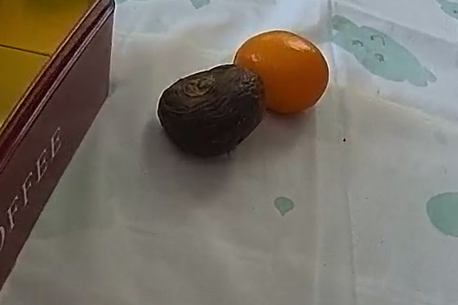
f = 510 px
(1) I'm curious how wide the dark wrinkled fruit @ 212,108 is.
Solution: 1.5 inches
